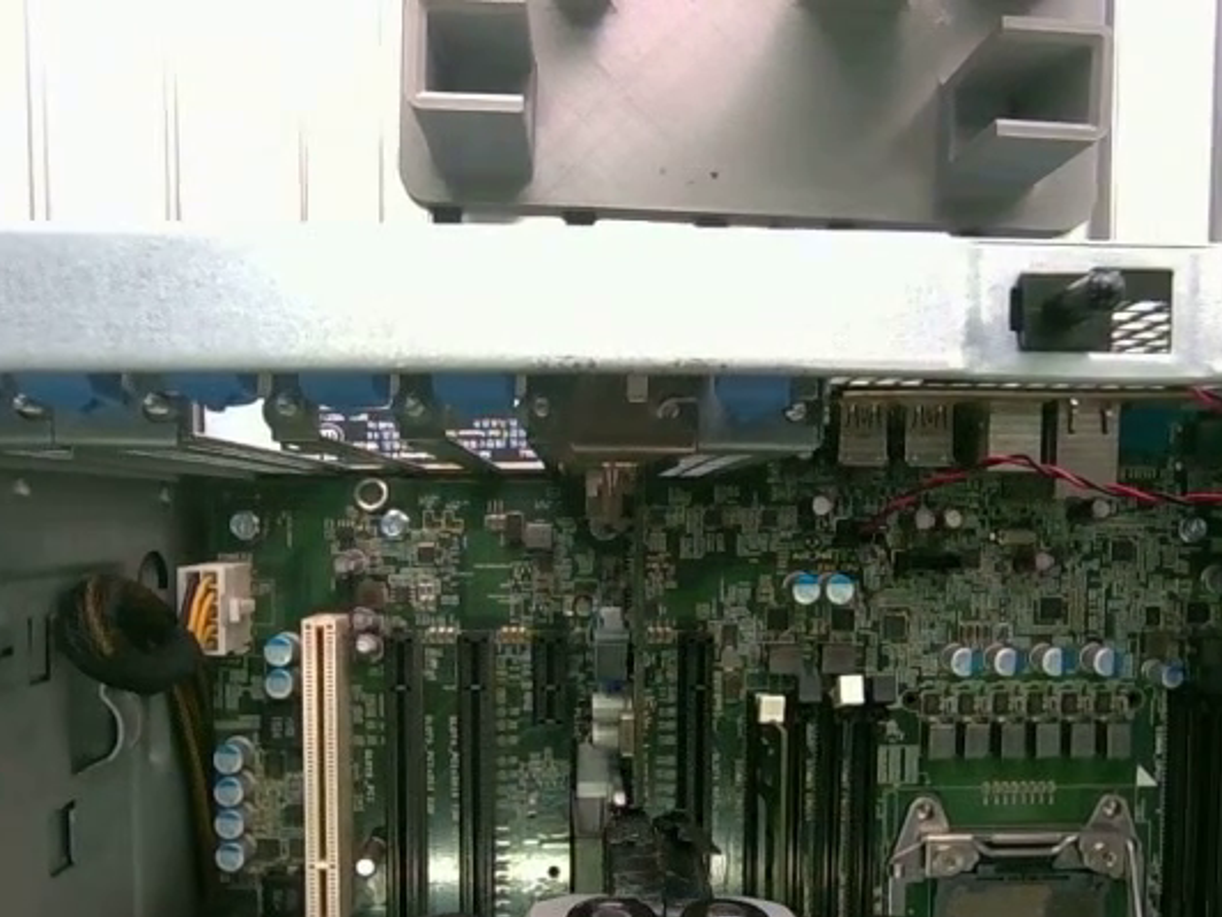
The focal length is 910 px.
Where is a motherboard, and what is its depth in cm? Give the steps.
Pixel: (899, 713)
Opposite edges: (214, 694), (1174, 705)
Size in pixels = sqrt((1174 - 214)^2 + (705 - 694)^2) = 960 px
True size: about 27.6 cm
Distance = focal length * true size / size in pixels = 910 * 27.6 / 960 = 26.2 cm
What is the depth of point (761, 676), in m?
0.26
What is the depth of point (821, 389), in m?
0.15
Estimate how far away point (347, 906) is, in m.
0.25
